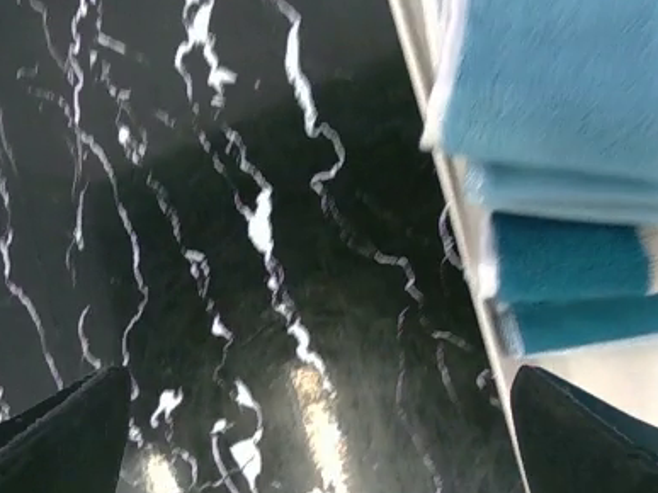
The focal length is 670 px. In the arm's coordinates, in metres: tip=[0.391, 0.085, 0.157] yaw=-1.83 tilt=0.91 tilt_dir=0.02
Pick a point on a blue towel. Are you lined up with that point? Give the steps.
Blue towel: pixel (655, 43)
Going straight down, the gripper lands at: (435, 339)
Offset right in the picture ≈ 0.077 m
Offset up in the picture ≈ 0.089 m
Picture right, in the arm's axes = (cos(yaw), sin(yaw)) = (cos(-1.83), sin(-1.83)) = (-0.256, -0.967)
Picture up, in the arm's axes = (-sin(yaw), cos(yaw)) = (0.967, -0.256)
Move = offset right × picture right + offset up × picture up = 0.077 × (-0.256, -0.967) + 0.089 × (0.967, -0.256) = (0.066, -0.097) m
Goal = tip + move = (0.391, 0.085) + (0.066, -0.097) = (0.457, -0.012) m
Distance to move = √(0.066² + (-0.097)²) = 0.117 m
Lined up (within 0.02 m)? 0.117 ≥ 0.02, so no
